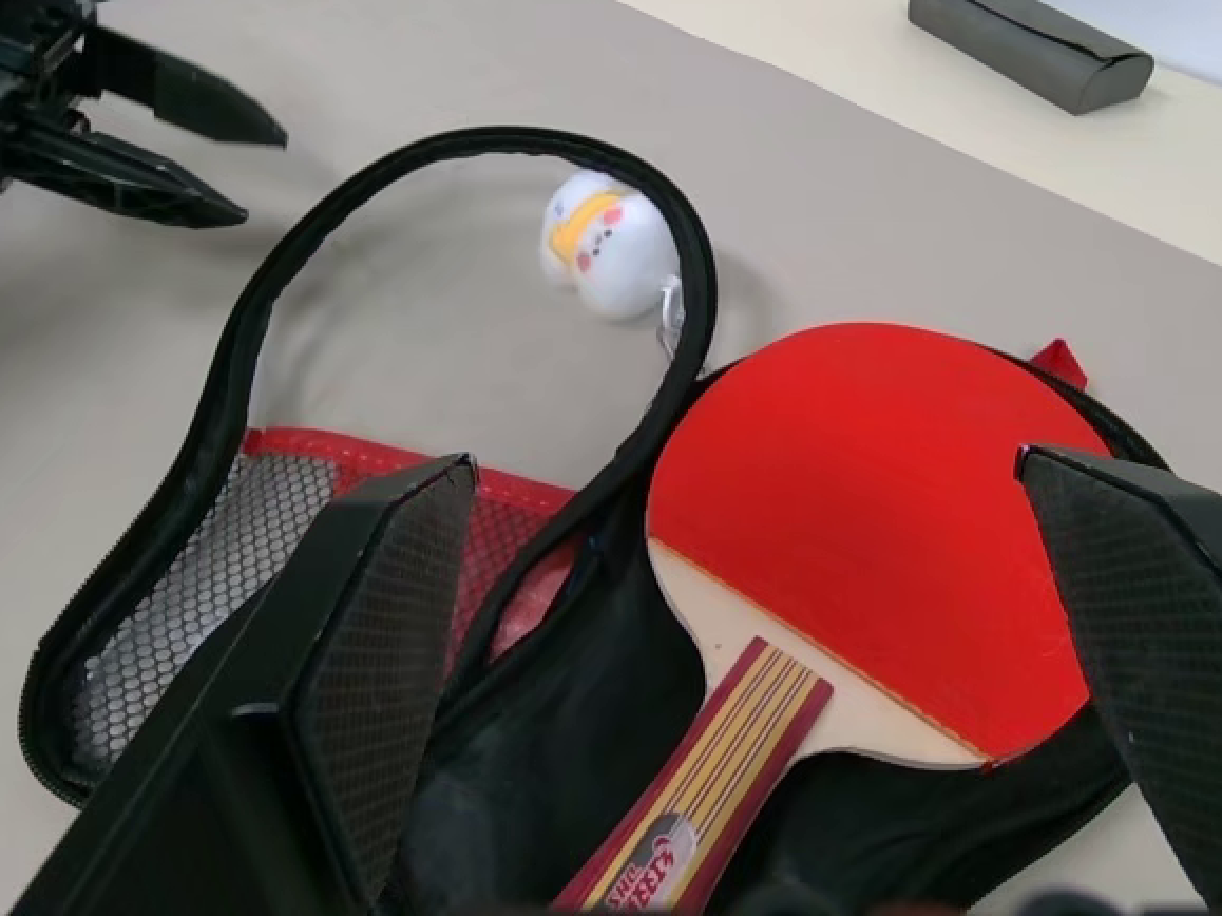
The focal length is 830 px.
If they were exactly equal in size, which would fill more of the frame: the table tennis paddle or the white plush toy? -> the table tennis paddle
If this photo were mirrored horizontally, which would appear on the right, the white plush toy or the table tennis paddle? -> the white plush toy
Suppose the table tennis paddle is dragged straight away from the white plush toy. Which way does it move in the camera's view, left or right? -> right
